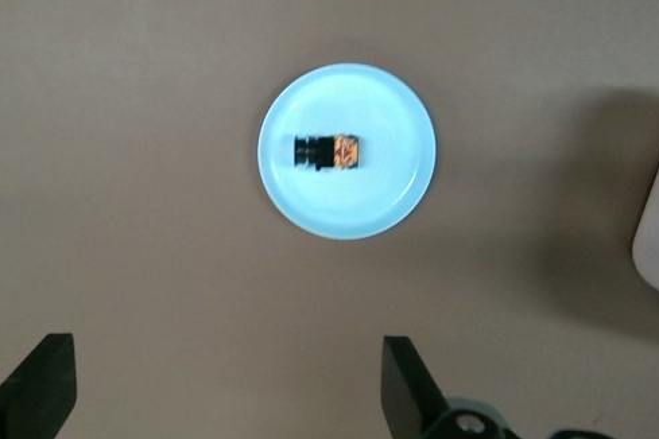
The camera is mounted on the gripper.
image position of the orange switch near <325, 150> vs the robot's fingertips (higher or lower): Higher
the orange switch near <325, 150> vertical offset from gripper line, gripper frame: Up by 4.6 centimetres
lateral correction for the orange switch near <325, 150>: Right
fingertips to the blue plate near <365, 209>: 42.5 centimetres
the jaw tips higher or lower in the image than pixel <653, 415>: Higher
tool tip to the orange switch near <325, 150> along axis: 39.0 centimetres
